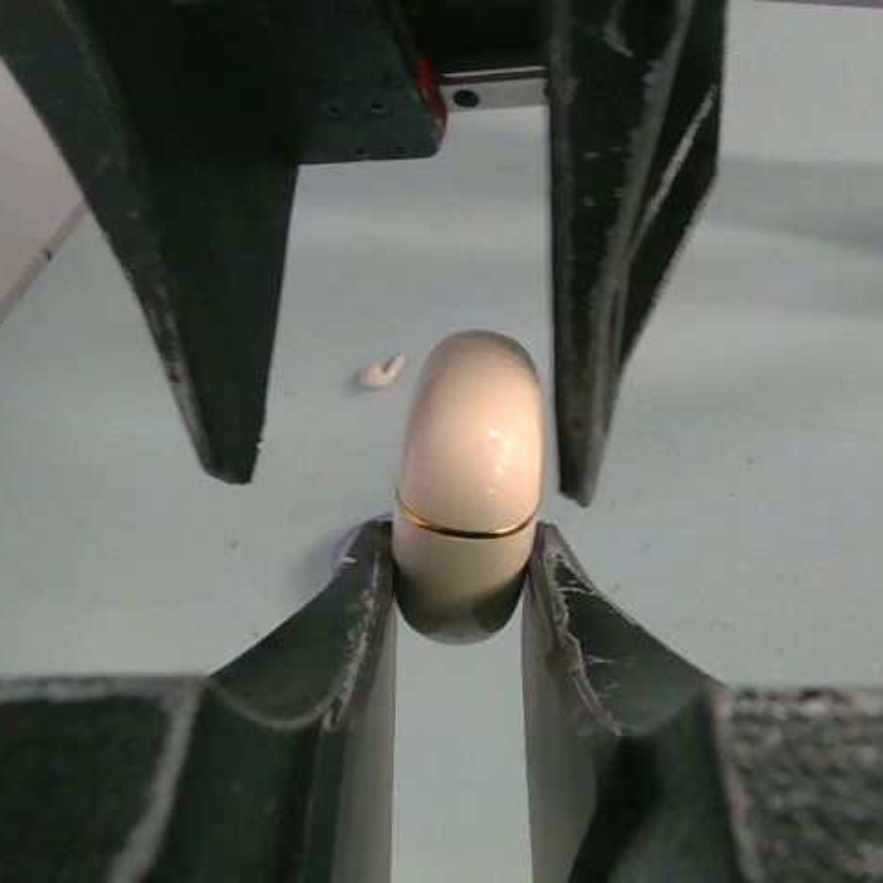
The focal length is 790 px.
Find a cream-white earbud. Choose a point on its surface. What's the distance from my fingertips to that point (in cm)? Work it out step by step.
Where the fingertips would meet: pixel (471, 544), depth ~ 14.9 cm
Cream-white earbud: pixel (471, 468), depth ~ 11.2 cm
Forward = object depth - fingertip depth = 11.2 - 14.9 = -3.7 cm
Right of the fingertips ~ 0.0 cm
Down from the fingertips ~ -1.5 cm
Straight-line distance = sqrt(forward**2 + right**2 + down**2) = sqrt((-3.7)**2 + 0.0**2 + (-1.5)**2) = 4.0 cm
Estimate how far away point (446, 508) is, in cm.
11.2
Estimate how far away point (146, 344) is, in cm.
53.7
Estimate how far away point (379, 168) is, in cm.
60.9
